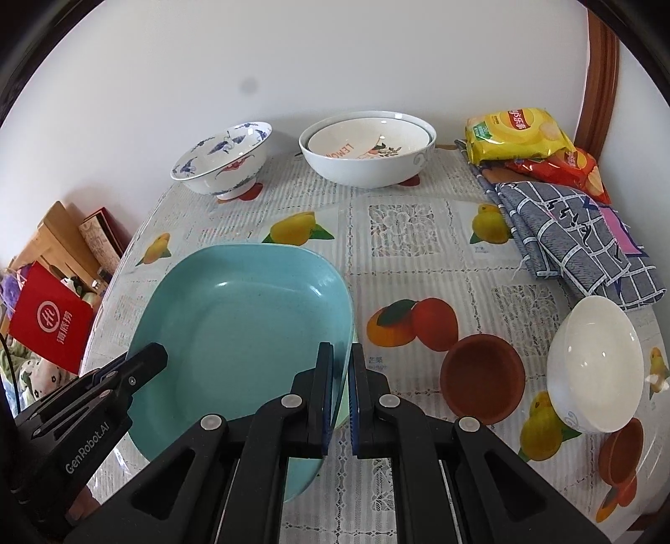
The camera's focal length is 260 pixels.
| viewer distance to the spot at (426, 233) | 11 in |
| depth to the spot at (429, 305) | 9 in |
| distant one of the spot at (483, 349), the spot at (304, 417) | the spot at (483, 349) |
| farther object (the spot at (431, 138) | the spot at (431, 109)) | the spot at (431, 109) |
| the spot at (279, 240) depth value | 12 in |
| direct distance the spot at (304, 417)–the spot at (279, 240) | 10 in |
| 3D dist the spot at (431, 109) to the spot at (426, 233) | 11 in |
